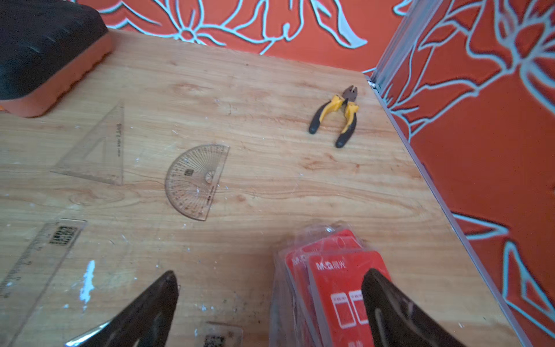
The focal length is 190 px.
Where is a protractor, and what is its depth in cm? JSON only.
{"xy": [195, 170], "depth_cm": 22.4}
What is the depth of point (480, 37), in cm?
28.3
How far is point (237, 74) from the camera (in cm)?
36.4
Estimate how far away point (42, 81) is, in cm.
22.3
